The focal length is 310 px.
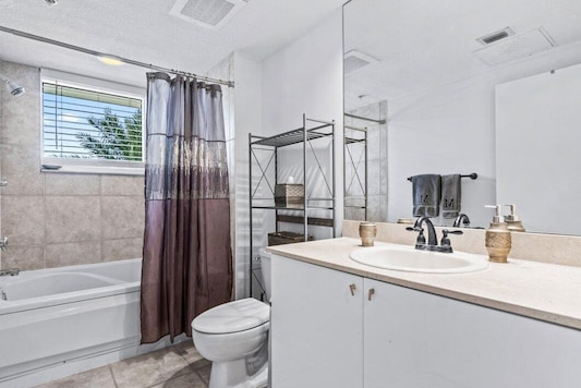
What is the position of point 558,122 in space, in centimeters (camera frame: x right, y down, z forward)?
(94, -25, 113)

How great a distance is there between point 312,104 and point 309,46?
1.31ft

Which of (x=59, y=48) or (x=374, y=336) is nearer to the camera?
(x=374, y=336)

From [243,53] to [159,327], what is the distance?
2.06m

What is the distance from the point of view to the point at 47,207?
8.03 ft

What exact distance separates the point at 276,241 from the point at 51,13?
1966 millimetres

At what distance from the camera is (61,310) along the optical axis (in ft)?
5.81

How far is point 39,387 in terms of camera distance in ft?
5.53

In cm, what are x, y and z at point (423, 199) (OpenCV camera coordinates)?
(63, 3, 151)

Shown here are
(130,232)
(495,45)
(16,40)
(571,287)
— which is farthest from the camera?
(130,232)

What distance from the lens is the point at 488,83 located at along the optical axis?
1308 millimetres

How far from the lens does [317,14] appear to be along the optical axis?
6.40 feet

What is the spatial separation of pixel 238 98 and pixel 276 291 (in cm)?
157

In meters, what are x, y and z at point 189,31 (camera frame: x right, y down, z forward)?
(-0.67, -1.07, 2.06)

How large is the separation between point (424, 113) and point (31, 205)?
9.37 feet

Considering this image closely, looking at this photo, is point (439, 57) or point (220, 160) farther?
point (220, 160)

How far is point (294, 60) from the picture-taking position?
2.23 metres

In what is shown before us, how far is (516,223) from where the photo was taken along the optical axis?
1234 millimetres

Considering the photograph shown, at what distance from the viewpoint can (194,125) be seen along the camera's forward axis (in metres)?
2.10

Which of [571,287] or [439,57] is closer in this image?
[571,287]

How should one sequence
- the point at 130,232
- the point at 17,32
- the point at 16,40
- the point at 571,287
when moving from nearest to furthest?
the point at 571,287, the point at 17,32, the point at 16,40, the point at 130,232

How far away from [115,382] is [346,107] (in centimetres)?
208

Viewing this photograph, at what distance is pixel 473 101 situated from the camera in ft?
4.44
